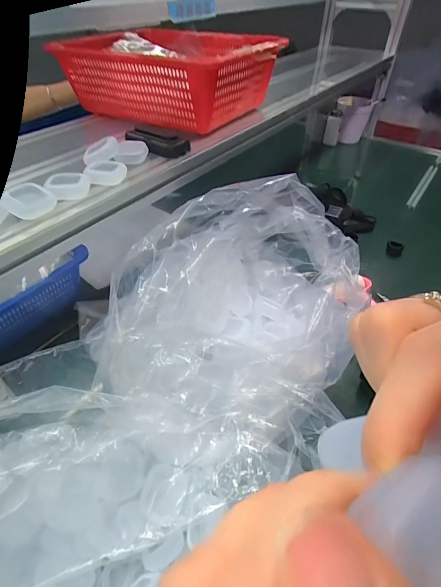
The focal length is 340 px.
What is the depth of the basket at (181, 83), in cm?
65.7
